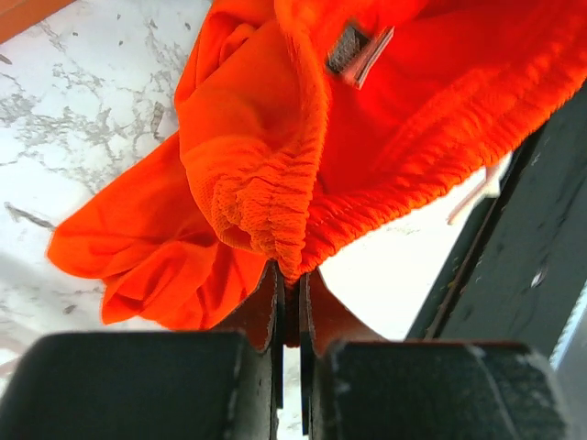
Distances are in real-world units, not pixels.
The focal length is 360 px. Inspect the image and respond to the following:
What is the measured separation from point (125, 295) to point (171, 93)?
0.580ft

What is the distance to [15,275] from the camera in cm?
30.1

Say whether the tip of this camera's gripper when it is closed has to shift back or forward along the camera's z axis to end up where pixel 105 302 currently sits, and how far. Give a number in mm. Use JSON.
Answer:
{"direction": "forward", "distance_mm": 113}

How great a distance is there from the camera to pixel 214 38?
0.288m

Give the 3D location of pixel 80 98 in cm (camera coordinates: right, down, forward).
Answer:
(-18.8, -10.6, 30.7)

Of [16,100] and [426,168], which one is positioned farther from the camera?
[16,100]

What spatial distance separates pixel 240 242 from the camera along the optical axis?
0.505 feet

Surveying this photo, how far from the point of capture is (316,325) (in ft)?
0.266

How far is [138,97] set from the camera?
1.027ft

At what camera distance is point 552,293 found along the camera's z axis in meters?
0.356

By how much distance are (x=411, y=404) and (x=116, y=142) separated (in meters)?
0.337

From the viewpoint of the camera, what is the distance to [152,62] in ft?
1.032

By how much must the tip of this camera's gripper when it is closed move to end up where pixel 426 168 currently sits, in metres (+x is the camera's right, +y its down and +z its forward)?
(0.057, -0.041, 0.005)

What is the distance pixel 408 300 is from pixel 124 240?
0.854 feet

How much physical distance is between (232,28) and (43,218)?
225 millimetres

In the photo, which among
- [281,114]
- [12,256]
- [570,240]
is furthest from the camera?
[570,240]

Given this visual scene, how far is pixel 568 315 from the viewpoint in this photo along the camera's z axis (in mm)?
358

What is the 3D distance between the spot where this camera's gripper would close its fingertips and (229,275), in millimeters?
154

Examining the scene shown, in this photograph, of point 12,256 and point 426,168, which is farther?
point 12,256

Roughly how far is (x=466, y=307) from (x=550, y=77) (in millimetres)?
251

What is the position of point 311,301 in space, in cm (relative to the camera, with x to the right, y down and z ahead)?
(0.3, 2.2, 9.8)

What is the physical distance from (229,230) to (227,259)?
0.137 metres

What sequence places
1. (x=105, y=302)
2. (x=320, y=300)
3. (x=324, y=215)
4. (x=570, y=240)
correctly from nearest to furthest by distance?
(x=320, y=300) < (x=324, y=215) < (x=105, y=302) < (x=570, y=240)

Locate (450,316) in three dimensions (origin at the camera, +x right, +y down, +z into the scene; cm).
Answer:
(14.8, 9.3, 34.8)

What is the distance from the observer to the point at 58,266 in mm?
282

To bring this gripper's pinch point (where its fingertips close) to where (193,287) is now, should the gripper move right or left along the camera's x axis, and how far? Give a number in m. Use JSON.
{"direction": "left", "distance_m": 0.079}

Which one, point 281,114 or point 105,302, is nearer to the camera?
point 281,114
